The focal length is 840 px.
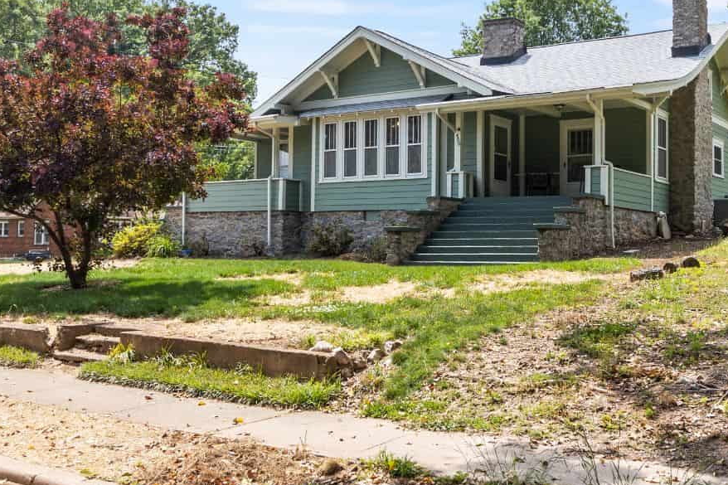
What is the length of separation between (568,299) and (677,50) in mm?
14777

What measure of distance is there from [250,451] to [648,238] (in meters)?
17.1

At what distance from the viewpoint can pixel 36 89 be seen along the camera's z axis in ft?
45.8

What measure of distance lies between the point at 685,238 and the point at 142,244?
14.7 metres

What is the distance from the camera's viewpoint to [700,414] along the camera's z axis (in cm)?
622

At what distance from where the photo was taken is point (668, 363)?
737 centimetres

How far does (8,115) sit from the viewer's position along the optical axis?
1386cm

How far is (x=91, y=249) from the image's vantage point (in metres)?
15.5

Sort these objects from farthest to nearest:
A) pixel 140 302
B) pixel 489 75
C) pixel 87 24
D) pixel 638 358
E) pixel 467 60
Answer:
pixel 467 60, pixel 489 75, pixel 87 24, pixel 140 302, pixel 638 358

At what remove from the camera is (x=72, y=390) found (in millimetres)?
8851

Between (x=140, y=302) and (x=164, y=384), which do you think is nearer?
(x=164, y=384)

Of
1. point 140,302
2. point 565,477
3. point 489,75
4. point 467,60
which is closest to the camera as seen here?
point 565,477

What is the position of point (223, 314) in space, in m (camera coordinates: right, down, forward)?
(-1.89, 0.98, 11.51)

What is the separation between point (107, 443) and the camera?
6.56 m

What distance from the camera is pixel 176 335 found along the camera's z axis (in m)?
9.97

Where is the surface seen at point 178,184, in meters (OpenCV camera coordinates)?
(-3.07, -0.95, 14.39)

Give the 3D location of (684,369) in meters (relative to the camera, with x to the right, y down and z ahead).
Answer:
(2.82, 1.11, 7.16)

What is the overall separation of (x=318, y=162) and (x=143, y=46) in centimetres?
3235

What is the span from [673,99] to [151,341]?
17.6 meters

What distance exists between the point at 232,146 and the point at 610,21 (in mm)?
27034

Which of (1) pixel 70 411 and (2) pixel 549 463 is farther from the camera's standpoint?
(1) pixel 70 411

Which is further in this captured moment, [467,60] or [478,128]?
[467,60]

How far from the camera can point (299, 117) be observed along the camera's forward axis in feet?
79.5
